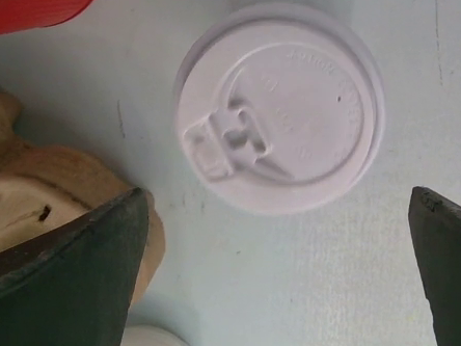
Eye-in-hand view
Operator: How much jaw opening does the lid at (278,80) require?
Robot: roughly 0.082 meters
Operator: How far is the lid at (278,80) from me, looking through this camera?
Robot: roughly 0.171 meters
